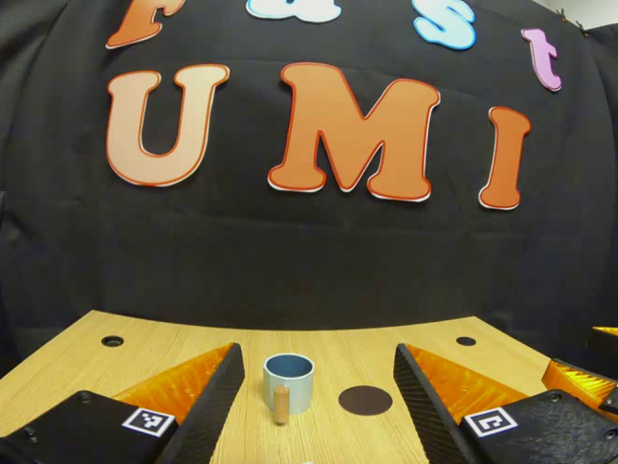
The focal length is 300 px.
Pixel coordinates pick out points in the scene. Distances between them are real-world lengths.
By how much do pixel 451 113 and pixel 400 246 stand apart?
414 millimetres

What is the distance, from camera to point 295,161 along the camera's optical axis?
64.9cm

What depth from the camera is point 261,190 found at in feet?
2.198

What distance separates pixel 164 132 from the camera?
608 millimetres

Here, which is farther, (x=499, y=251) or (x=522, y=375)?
(x=499, y=251)

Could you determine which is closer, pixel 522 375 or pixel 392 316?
pixel 522 375

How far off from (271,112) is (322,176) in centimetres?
20.7

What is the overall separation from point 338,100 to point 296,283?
0.509m

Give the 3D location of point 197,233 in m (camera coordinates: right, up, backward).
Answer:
(-0.270, -0.005, -0.683)

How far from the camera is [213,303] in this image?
0.716m

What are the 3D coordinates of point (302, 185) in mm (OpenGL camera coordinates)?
(-15, 120, -661)

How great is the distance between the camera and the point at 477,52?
0.588 metres

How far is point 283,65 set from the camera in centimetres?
59.1

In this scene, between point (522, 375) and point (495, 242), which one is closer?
point (522, 375)

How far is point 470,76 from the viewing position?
1.996 ft

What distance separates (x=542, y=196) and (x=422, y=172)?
44.3 centimetres

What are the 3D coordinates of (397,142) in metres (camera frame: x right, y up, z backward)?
(0.209, 0.240, -0.652)

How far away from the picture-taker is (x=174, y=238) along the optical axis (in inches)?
26.80

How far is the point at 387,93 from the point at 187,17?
0.587 metres

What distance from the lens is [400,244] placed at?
28.15 inches

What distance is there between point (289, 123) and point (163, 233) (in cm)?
42.9
